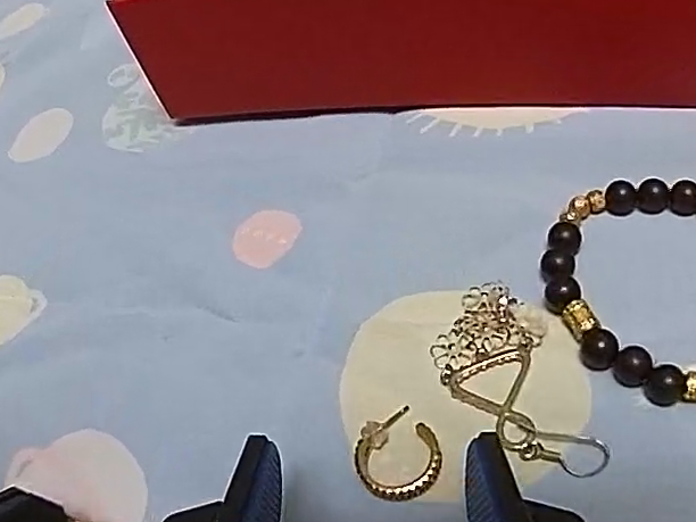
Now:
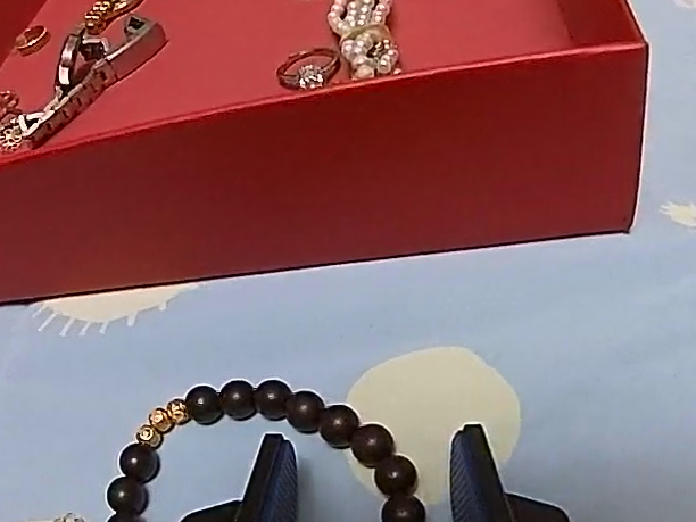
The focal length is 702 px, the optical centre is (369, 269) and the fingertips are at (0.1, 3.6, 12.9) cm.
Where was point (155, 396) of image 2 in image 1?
[573, 190]
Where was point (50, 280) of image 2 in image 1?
[416, 90]
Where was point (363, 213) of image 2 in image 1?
out of view
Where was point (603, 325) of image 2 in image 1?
out of view
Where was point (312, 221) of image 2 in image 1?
[676, 68]
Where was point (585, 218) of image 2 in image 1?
out of view
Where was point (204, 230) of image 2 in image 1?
[575, 61]
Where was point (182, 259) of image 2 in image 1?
[554, 86]
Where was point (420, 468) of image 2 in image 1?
out of view
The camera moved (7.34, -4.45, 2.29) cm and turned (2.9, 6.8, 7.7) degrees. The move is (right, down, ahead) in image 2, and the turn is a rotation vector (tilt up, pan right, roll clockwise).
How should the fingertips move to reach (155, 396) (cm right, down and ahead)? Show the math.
Same point in image 1: (573, 190)
Lens distortion: small
Without the rotation = (573, 190) rotated by (-2.9, -6.8, -7.7) degrees = (475, 207)
Shift in x = 475 - 155 = 320 px
Pixels from centre = 475 - 369 = 106 px
Depth = (focal length · move right - pixels from centre · move ahead) / shift = (702 · 7.34 - 106 · 2.29) / 320 = (5152.68 - 242.74) / 320 = 4909.94 / 320 = 15.3 cm
Right of the camera ≈ -4.9 cm
Down from the camera ≈ 2.9 cm
From the fingertips = (right, down, depth) - fingertips = (-4.9, 2.9, 15.3) - (0.1, 3.6, 12.9) = (-5.0, -0.7, 2.4) cm
If I closed now, would that point be between the fingertips? no
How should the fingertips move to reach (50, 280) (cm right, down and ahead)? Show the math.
Same point in image 1: (416, 90)
Lens distortion: too large to triangulate
Depth ≈ 16.8 cm
Right of the camera ≈ -8.2 cm
Down from the camera ≈ 0.3 cm
From the fingertips = (right, down, depth) - fingertips = (-8.2, 0.3, 16.8) - (0.1, 3.6, 12.9) = (-8.3, -3.3, 3.9) cm
If I closed now, would that point be between the fingertips? no
